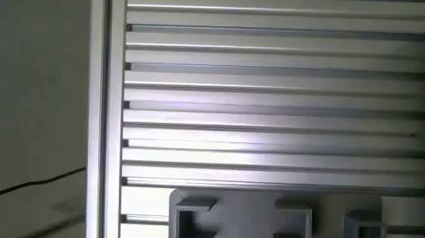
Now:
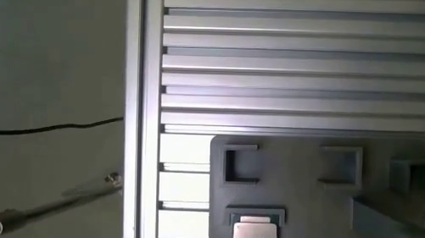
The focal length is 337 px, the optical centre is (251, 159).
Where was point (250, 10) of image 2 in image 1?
[210, 66]
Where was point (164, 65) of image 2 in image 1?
[125, 119]
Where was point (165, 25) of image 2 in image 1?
[127, 80]
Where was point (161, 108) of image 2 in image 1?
[122, 162]
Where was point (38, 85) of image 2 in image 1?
[27, 99]
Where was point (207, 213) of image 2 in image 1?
out of view
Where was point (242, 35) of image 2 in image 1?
[201, 91]
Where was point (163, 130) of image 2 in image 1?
[124, 183]
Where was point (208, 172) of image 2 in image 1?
[167, 224]
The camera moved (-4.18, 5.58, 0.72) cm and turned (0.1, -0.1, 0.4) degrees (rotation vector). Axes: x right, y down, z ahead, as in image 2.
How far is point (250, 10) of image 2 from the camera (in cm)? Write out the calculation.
In image 1: (210, 66)
Lens distortion: small
With the camera's turn undone = (210, 66) rotated by (-0.1, 0.1, -0.4) degrees = (210, 67)
Parallax in y = 67 - 10 = 57 px
Pixels from centre = 67 - 159 = -92 px
Depth = (focal length · move down - pixels from centre · move ahead) / parallax = (337 · 5.58 - (-92) · 0.72) / 57 = (1880.46 - (-66.24)) / 57 = 1946.7 / 57 = 34.2 cm
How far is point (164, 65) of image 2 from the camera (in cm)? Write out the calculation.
In image 1: (125, 119)
Lens distortion: small
With the camera's turn undone = (125, 119) rotated by (-0.1, 0.1, -0.4) degrees = (125, 120)
Parallax in y = 120 - 65 = 55 px
Pixels from centre = 120 - 159 = -39 px
Depth = (focal length · move down - pixels from centre · move ahead) / parallax = (337 · 5.58 - (-39) · 0.72) / 55 = (1880.46 - (-28.08)) / 55 = 1908.54 / 55 = 34.7 cm
